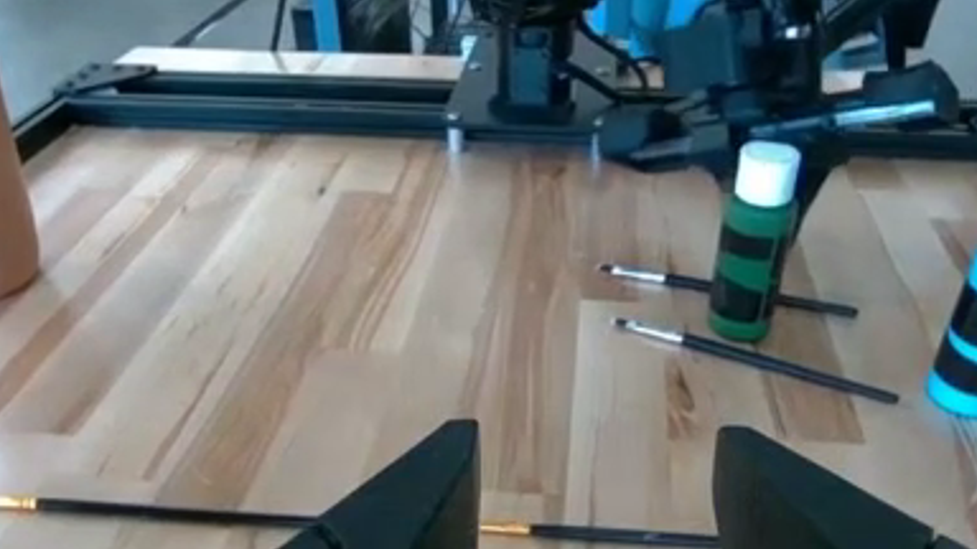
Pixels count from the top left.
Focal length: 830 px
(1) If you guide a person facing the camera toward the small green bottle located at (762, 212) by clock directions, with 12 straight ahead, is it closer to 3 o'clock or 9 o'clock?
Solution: 9 o'clock
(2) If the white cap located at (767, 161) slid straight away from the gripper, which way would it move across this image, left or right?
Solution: right
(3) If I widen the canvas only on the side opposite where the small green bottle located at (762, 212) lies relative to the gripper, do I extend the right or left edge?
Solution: left
